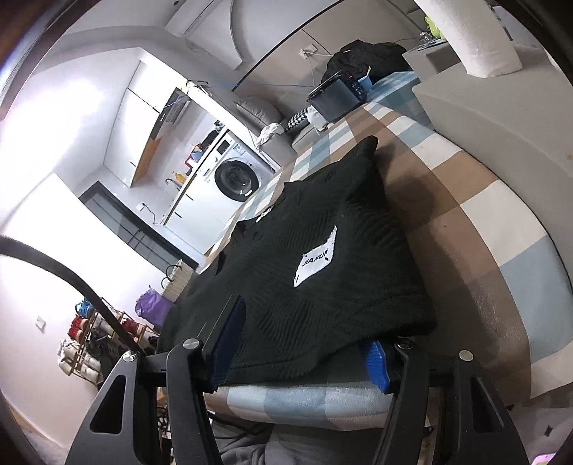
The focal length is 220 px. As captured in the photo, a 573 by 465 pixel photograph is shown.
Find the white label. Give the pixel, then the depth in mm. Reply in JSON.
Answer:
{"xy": [317, 259], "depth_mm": 191}

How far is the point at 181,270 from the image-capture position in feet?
5.578

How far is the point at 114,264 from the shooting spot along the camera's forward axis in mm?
1752

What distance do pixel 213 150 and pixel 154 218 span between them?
1.651 meters

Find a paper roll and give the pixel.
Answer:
(476, 36)

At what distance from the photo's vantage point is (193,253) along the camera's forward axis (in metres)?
3.379

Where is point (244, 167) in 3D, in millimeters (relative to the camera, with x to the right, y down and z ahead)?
(-528, -825, 2165)

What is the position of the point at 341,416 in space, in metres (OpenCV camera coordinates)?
(0.029, 0.107, 0.105)

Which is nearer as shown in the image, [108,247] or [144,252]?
[108,247]

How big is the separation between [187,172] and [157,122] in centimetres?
97.5

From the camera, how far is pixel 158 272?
214.9 centimetres

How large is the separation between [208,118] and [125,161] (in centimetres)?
150.5

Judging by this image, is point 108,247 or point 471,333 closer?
point 471,333

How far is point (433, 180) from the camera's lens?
0.563 feet

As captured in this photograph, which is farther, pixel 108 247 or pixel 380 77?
pixel 108 247

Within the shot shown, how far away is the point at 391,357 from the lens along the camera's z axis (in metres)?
0.074

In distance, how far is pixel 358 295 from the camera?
117mm

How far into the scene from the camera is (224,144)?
208.0 centimetres

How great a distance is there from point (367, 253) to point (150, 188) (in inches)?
150.94
